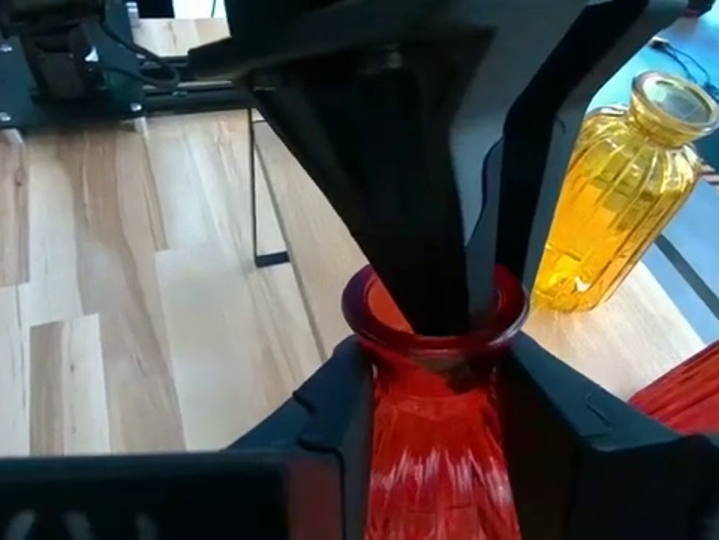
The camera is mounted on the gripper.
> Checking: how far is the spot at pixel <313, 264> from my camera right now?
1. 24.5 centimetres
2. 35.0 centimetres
1
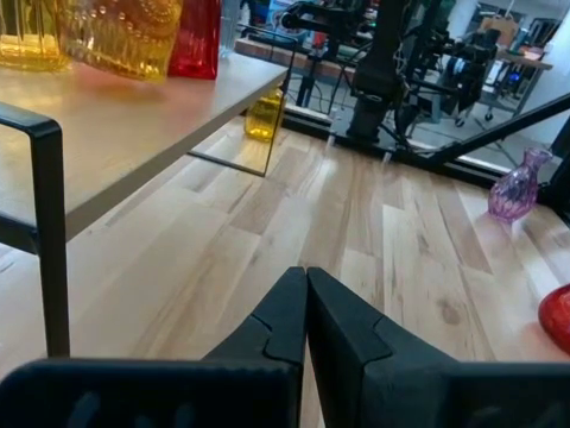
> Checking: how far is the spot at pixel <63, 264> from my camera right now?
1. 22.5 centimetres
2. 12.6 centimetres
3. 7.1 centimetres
2
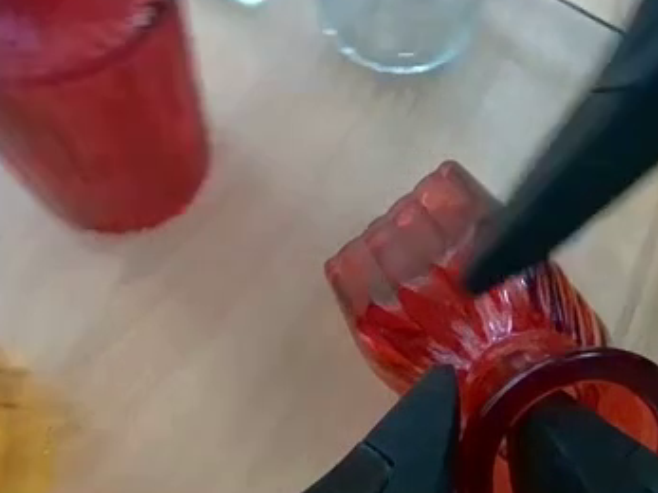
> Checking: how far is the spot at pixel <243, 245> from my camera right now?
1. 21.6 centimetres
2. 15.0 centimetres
1
